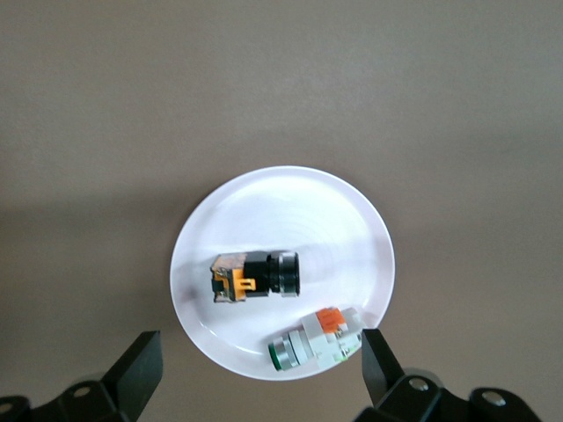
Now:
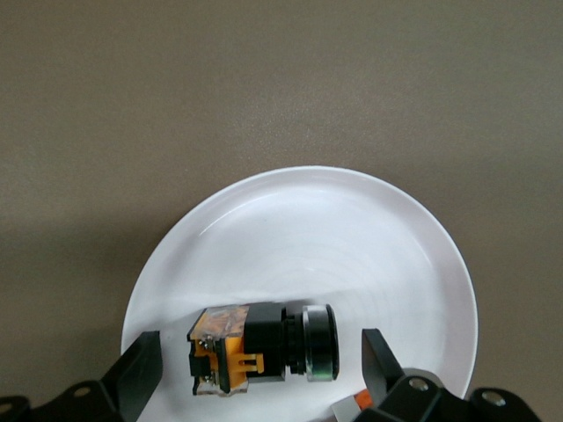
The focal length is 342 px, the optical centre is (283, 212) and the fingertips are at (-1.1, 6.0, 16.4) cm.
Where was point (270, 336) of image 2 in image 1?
[259, 269]
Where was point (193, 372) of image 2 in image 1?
[213, 289]
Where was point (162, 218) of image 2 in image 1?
[191, 196]
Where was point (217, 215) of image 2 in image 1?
[227, 195]
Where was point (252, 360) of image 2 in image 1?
[248, 283]
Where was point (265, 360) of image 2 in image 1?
[256, 283]
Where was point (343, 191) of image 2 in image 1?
[310, 181]
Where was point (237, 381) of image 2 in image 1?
[239, 294]
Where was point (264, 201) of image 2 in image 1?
[257, 187]
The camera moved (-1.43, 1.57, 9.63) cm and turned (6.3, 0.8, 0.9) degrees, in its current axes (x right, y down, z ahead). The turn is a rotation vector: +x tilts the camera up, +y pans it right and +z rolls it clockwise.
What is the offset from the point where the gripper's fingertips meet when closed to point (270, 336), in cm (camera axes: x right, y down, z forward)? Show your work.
In image 1: (259, 269)
Lens distortion: small
Corrected for the turn = (259, 269) rotated by (-6.3, -0.8, -0.9) degrees = (255, 309)
Shift in y = 309 - 336 = -27 px
Pixels from centre = 309 - 212 = 97 px
Depth = (focal length * move down - pixels from centre * move ahead) / shift = (342 * 1.57 - 97 * 9.63) / (-27) = (536.94 - 934.11) / (-27) = -397.17 / (-27) = 14.7 cm
Right of the camera = (x - centre x) * depth / focal length = (270 - 283) * 14.7 / 342 = -0.6 cm
Down from the camera = (y - centre y) * depth / focal length = (336 - 212) * 14.7 / 342 = 5.3 cm
Offset = (right, down, depth) - fingertips = (-0.6, 5.3, 14.7) - (-1.1, 6.0, 16.4) = (0.5, -0.7, -1.7) cm
Would the fingertips close on that exact spot? yes
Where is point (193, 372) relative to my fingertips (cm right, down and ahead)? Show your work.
In image 1: (213, 289)
Lens distortion: small
Corrected for the turn = (213, 289) rotated by (-6.3, -0.8, -0.9) degrees = (207, 331)
Shift in y = 331 - 372 = -41 px
Pixels from centre = 331 - 212 = 119 px
Depth = (focal length * move down - pixels from centre * move ahead) / shift = (342 * 1.57 - 119 * 9.63) / (-41) = (536.94 - 1145.97) / (-41) = -609.03 / (-41) = 14.9 cm
Right of the camera = (x - centre x) * depth / focal length = (193 - 283) * 14.9 / 342 = -3.9 cm
Down from the camera = (y - centre y) * depth / focal length = (372 - 212) * 14.9 / 342 = 7.0 cm
Offset = (right, down, depth) - fingertips = (-3.9, 7.0, 14.9) - (-1.1, 6.0, 16.4) = (-2.8, 1.0, -1.5) cm
Would the fingertips close on that exact spot? maybe
